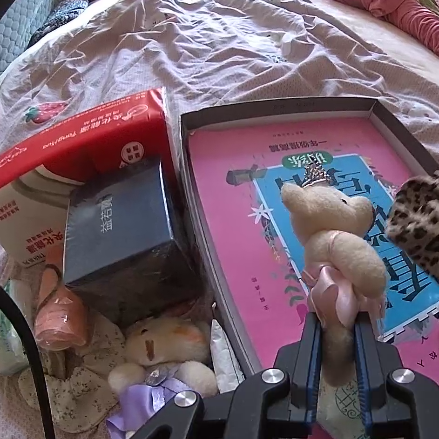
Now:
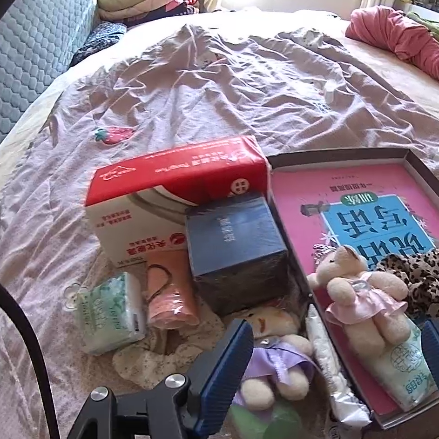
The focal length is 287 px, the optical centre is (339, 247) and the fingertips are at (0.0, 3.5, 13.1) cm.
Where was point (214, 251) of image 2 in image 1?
[91, 247]
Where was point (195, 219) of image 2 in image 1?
[77, 204]
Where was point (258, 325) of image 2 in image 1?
[144, 350]
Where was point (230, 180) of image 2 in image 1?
[119, 146]
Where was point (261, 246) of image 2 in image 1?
[144, 237]
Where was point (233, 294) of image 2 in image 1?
[126, 300]
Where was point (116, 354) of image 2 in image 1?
[19, 377]
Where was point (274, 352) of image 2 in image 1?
[160, 393]
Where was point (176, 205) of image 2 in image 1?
[60, 187]
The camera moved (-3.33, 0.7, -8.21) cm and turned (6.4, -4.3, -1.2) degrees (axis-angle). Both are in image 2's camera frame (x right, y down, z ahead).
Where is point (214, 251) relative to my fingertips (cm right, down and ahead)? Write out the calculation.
Same point in image 1: (91, 247)
Lens distortion: too large to triangulate
Depth by eye ≈ 20.2 cm
Right of the camera ≈ -9.4 cm
Down from the camera ≈ 0.3 cm
Offset = (right, down, depth) - fingertips = (-9.4, 0.3, 20.2) - (0.0, 3.5, 13.1) = (-9.4, -3.2, 7.1) cm
Between the fingers? no
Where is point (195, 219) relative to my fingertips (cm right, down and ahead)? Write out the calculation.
Same point in image 1: (77, 204)
Lens distortion: too large to triangulate
Depth by eye ≈ 21.7 cm
Right of the camera ≈ -12.1 cm
Down from the camera ≈ -2.3 cm
Offset = (right, down, depth) - fingertips = (-12.1, -2.3, 21.7) - (0.0, 3.5, 13.1) = (-12.1, -5.8, 8.6) cm
Between the fingers? no
